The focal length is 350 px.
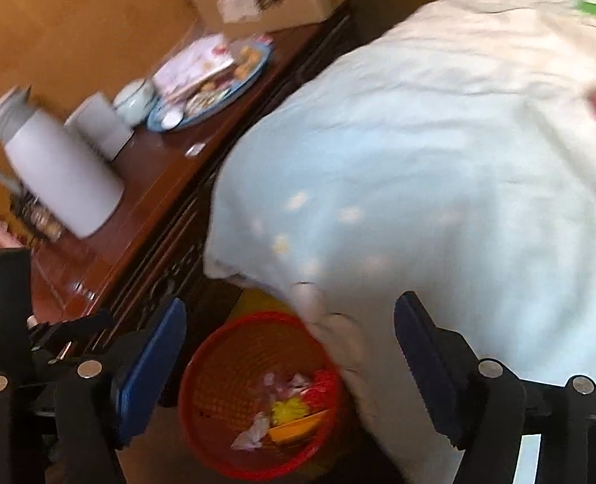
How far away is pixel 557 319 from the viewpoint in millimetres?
129

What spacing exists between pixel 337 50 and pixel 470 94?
0.69m

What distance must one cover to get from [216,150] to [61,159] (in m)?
0.28

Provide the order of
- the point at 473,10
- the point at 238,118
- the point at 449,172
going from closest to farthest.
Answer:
the point at 449,172
the point at 473,10
the point at 238,118

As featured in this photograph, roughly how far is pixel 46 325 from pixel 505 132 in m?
0.40

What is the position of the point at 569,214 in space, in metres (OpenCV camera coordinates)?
(0.150, -0.011, 0.149)

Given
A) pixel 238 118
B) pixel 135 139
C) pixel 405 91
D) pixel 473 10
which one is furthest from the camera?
pixel 135 139

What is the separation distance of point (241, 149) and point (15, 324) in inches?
9.88

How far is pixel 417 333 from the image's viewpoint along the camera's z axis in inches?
3.76

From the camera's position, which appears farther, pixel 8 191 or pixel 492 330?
pixel 8 191

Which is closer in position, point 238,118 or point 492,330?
point 492,330

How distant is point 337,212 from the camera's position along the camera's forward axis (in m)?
0.23

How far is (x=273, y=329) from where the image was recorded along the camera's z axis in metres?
0.45

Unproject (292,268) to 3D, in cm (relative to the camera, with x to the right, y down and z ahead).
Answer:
(-0.4, 1.8, 23.9)

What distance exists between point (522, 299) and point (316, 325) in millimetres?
125

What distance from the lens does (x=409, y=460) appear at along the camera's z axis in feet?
0.46

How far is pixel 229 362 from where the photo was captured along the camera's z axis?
0.46m

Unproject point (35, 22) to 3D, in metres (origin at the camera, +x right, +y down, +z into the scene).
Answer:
(-0.658, -0.526, 0.547)

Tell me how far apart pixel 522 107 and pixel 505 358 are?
0.570 feet

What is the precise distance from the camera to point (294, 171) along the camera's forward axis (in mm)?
266

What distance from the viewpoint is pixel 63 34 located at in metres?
0.62

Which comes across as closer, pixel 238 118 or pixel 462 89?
pixel 462 89

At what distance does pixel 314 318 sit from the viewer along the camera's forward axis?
0.718 feet
